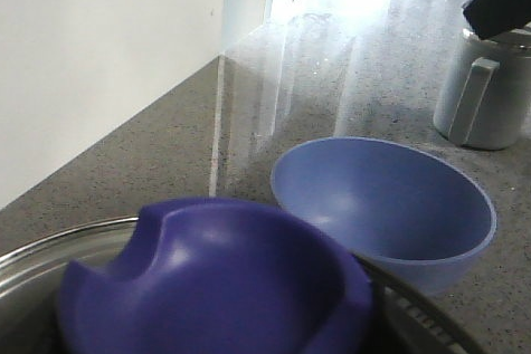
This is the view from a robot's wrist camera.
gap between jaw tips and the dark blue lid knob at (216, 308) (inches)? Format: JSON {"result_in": 0.4}
